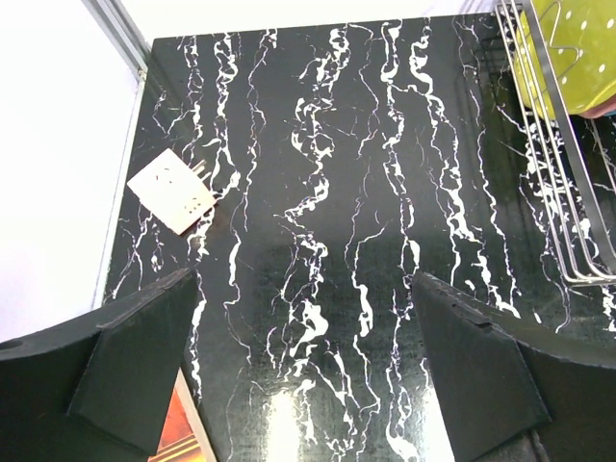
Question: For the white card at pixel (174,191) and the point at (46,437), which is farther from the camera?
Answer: the white card at pixel (174,191)

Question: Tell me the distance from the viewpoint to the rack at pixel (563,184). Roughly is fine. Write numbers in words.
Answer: thirty-eight centimetres

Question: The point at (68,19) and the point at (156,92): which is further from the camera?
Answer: the point at (156,92)

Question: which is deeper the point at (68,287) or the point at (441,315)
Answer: the point at (68,287)

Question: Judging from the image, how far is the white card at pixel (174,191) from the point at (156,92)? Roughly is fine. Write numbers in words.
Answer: twenty centimetres

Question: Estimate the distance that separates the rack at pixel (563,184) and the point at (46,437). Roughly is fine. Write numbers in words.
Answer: forty-five centimetres

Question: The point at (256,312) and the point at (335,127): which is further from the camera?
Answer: the point at (335,127)

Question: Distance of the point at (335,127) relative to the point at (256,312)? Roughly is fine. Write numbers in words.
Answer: twenty-four centimetres

